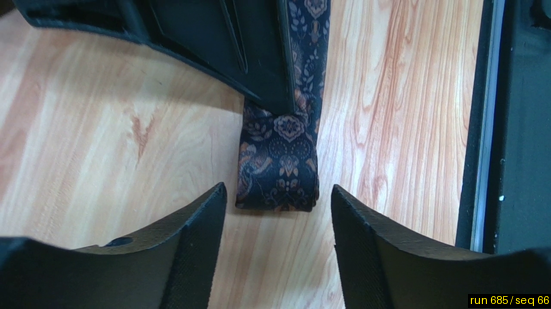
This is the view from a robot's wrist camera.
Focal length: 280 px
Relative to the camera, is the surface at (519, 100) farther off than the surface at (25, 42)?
Yes.
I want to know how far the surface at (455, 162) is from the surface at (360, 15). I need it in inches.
Straight line: 4.7 inches.
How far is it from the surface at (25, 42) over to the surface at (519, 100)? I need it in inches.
About 12.5 inches apart.
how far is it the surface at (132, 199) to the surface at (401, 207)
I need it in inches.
Best guess: 6.3 inches.
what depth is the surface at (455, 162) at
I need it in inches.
7.3 inches.
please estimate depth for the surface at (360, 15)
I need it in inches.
Roughly 7.5 inches.
